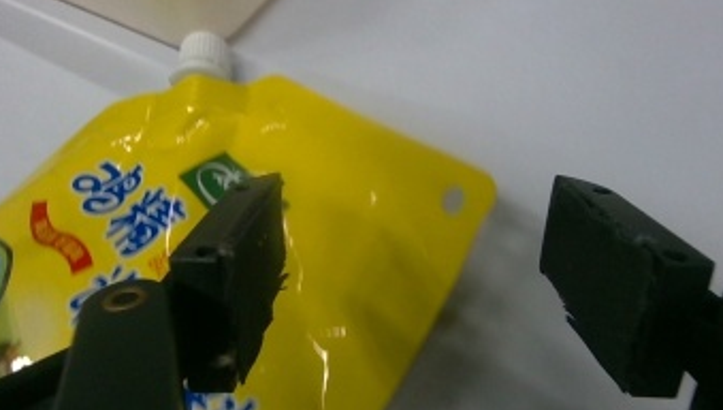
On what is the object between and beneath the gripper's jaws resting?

On a pale, smooth surface

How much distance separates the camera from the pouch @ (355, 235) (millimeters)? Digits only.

134

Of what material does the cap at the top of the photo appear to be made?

White plastic

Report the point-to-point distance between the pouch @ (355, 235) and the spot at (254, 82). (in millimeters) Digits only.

78

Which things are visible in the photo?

A yellow pouch with a white cap, two black gripper jaws, a pale surface and part of a beige object at the top edge are visible.

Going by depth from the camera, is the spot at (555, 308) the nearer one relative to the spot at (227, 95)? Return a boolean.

True

